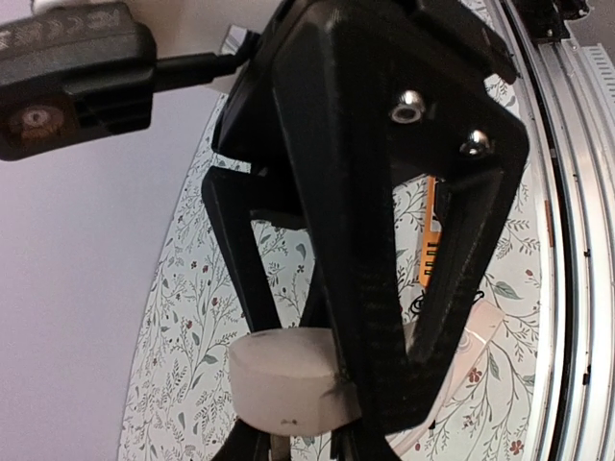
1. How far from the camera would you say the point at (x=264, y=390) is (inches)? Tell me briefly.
The point at (x=264, y=390) is at a depth of 2.5 in.
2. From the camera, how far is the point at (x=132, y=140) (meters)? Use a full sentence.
The range from the camera to the point at (x=132, y=140) is 0.639 m.
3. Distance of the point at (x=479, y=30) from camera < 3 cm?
no
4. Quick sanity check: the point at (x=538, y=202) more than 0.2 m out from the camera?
yes
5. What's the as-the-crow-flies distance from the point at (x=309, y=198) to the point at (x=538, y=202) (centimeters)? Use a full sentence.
The vector from the point at (x=309, y=198) to the point at (x=538, y=202) has a length of 36.5 cm.
